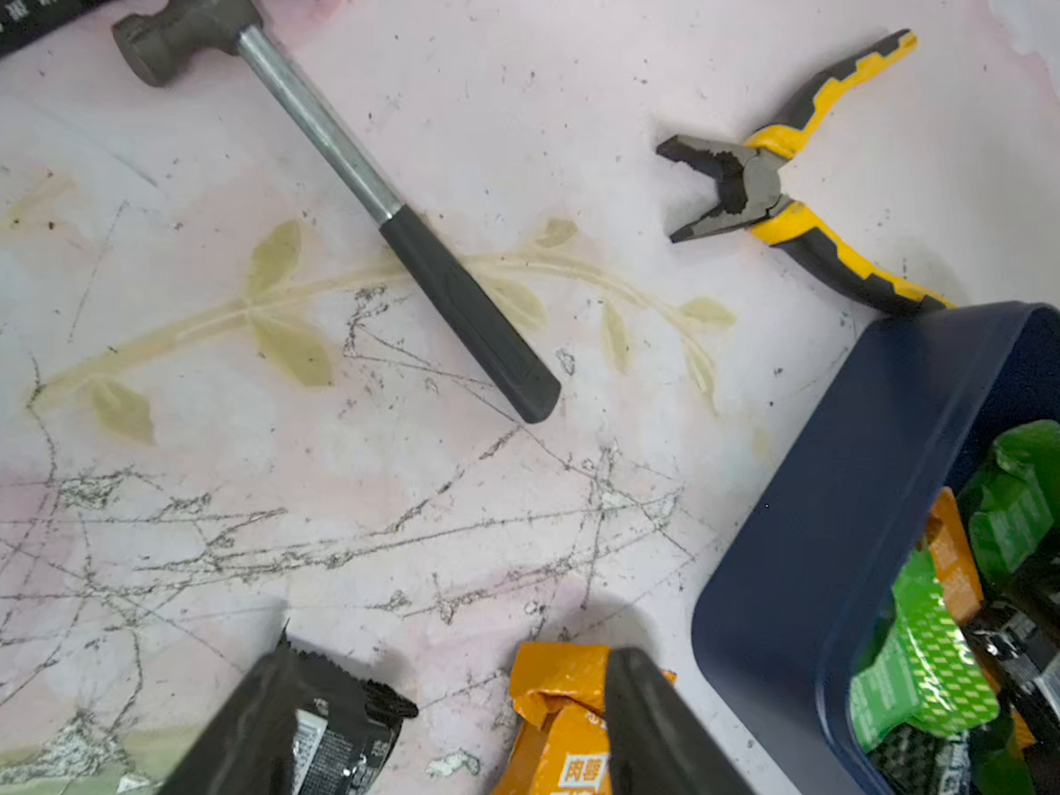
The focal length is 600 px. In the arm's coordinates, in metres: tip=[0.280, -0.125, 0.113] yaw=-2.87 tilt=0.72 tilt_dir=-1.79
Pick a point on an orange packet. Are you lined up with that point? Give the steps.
Orange packet: at (555, 790)
Spot straight below the gripper: (332, 568)
Gap right in the image: about 0.065 m
Gap up in the image: about -0.062 m
Image right, in the arm's axes = (cos(yaw), sin(yaw)) = (cos(-2.87), sin(-2.87)) = (-0.963, -0.268)
Image up, in the arm's axes = (-sin(yaw), cos(yaw)) = (0.268, -0.963)
Move = gap right * image right + gap up * image up = 0.065 * (-0.963, -0.268) + (-0.062) * (0.268, -0.963) = (-0.079, 0.042) m
Target = tip + move = (0.280, -0.125) + (-0.079, 0.042) = (0.201, -0.083) m
Length of the move = sqrt((-0.079)^2 + 0.042^2) = 0.089 m
Lined up (within 0.02 m)? 0.089 >= 0.02, so no
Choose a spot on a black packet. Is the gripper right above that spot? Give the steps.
Black packet: at (338, 751)
Spot straight below the gripper: (332, 568)
Gap right in the image: about -0.001 m
Gap up in the image: about -0.040 m
Image right, in the arm's axes = (cos(yaw), sin(yaw)) = (cos(-2.87), sin(-2.87)) = (-0.963, -0.268)
Image up, in the arm's axes = (-sin(yaw), cos(yaw)) = (0.268, -0.963)
Move = gap right * image right + gap up * image up = -0.001 * (-0.963, -0.268) + (-0.040) * (0.268, -0.963) = (-0.010, 0.039) m
Target = tip + move = (0.280, -0.125) + (-0.010, 0.039) = (0.270, -0.086) m
Length of the move = sqrt((-0.010)^2 + 0.039^2) = 0.040 m
Lined up (within 0.02 m)? 0.040 >= 0.02, so no
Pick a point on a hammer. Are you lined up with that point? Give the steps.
Hammer: at (331, 147)
Spot straight below the gripper: (332, 568)
Gap right in the image: about -0.006 m
Gap up in the image: about 0.119 m
Image right, in the arm's axes = (cos(yaw), sin(yaw)) = (cos(-2.87), sin(-2.87)) = (-0.963, -0.268)
Image up, in the arm's axes = (-sin(yaw), cos(yaw)) = (0.268, -0.963)
Move = gap right * image right + gap up * image up = -0.006 * (-0.963, -0.268) + 0.119 * (0.268, -0.963) = (0.038, -0.113) m
Target = tip + move = (0.280, -0.125) + (0.038, -0.113) = (0.318, -0.238) m
Length of the move = sqrt(0.038^2 + (-0.113)^2) = 0.119 m
Lined up (within 0.02 m)? 0.119 >= 0.02, so no
